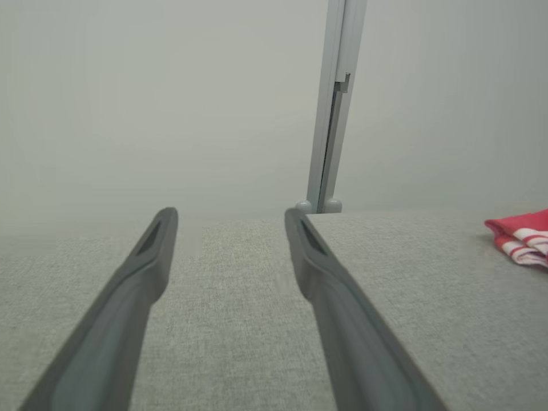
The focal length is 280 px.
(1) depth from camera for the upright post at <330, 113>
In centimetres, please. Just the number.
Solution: 57.0
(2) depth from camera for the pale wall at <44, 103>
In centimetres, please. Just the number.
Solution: 42.6
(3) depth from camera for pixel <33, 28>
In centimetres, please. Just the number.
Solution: 37.7
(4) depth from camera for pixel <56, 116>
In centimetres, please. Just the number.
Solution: 44.0
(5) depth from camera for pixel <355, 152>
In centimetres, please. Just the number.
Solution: 60.8
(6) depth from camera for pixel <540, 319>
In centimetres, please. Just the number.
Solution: 19.4
